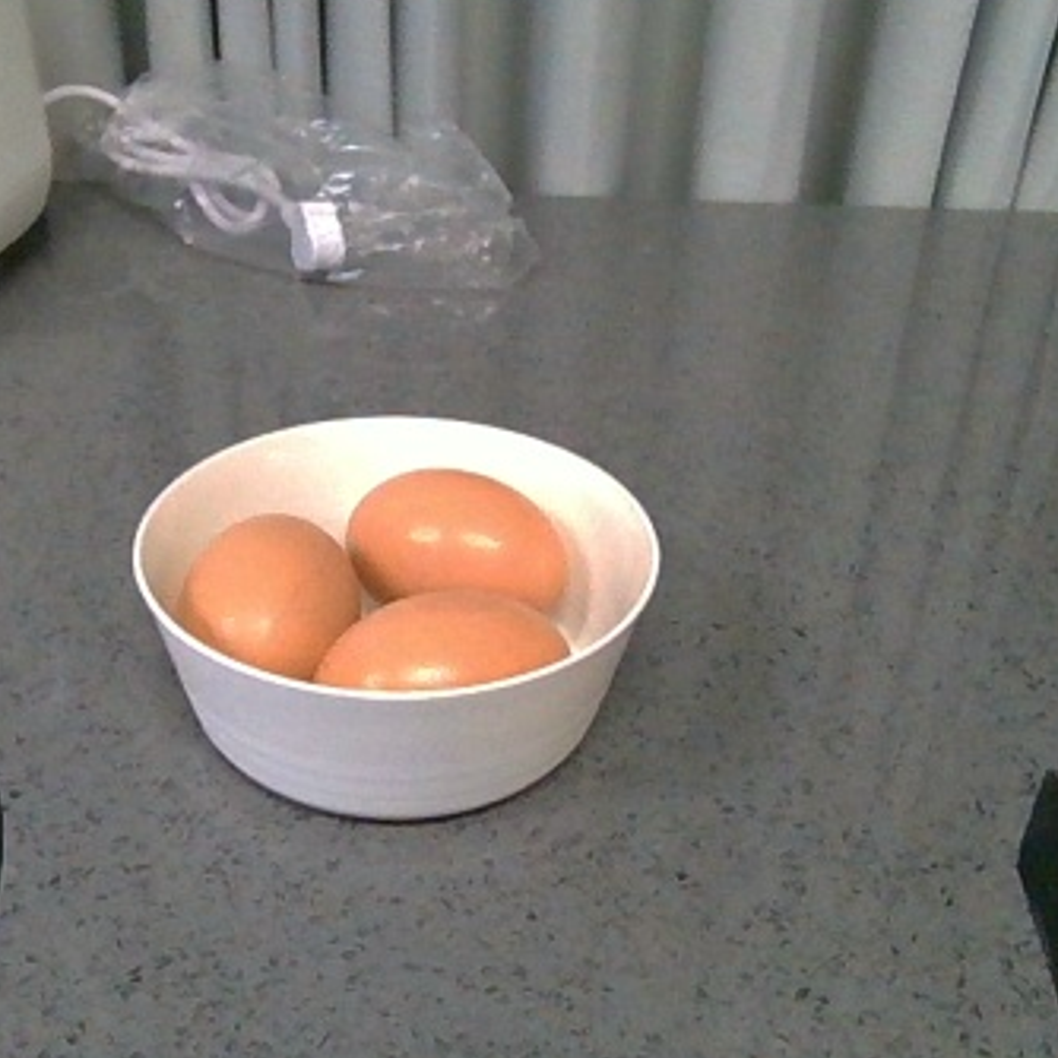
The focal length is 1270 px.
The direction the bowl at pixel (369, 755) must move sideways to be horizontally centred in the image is right.
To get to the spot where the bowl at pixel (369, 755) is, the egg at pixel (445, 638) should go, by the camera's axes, 2 cm to the left, 2 cm down and 1 cm back.
